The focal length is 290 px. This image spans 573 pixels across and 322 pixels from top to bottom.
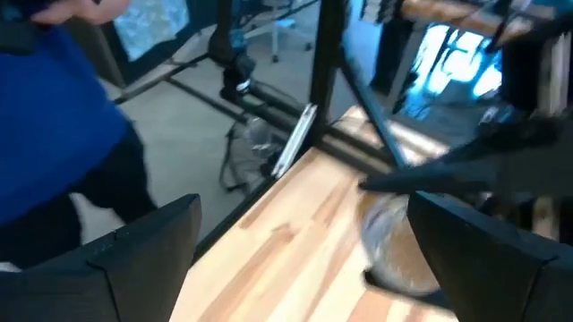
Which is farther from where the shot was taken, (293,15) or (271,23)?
(293,15)

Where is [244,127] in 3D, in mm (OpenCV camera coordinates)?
(-187, -149, 1365)

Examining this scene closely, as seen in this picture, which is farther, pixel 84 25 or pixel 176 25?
pixel 176 25

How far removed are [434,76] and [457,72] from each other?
5.59 inches

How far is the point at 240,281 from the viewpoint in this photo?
0.439 m

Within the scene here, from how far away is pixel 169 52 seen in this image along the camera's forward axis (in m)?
2.429

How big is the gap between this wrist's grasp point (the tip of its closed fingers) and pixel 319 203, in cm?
44.0

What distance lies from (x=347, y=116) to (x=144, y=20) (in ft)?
6.576

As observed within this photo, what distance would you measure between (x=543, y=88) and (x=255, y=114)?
61.4 cm

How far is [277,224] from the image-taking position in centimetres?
50.8

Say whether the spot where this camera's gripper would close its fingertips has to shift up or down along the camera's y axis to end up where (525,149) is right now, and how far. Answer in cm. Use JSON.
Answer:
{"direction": "up", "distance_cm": 2.2}

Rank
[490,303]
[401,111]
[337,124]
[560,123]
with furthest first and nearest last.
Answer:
[401,111]
[337,124]
[560,123]
[490,303]

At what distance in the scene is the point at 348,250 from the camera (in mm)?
479

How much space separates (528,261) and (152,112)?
2.218 metres

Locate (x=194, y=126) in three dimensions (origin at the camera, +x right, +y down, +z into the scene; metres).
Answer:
(-0.599, -0.217, 1.931)

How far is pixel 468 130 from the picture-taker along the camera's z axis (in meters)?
1.699

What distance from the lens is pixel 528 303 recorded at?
6.2 cm

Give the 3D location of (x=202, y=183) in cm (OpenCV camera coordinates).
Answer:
(-45.3, 13.6, 160.7)

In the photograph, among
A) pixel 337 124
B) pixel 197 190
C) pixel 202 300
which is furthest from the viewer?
pixel 197 190

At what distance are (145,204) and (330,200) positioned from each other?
0.774 meters

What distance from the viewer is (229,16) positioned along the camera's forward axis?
57.9 cm

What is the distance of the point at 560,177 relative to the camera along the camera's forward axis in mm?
101

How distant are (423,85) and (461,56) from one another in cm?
27.3

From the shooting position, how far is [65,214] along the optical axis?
690 millimetres

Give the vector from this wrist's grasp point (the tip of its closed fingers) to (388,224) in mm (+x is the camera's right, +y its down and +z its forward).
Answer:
(33, 10, 14)

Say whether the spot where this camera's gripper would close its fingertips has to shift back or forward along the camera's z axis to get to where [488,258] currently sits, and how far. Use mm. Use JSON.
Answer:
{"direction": "back", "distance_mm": 37}

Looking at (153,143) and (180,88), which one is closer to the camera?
(153,143)
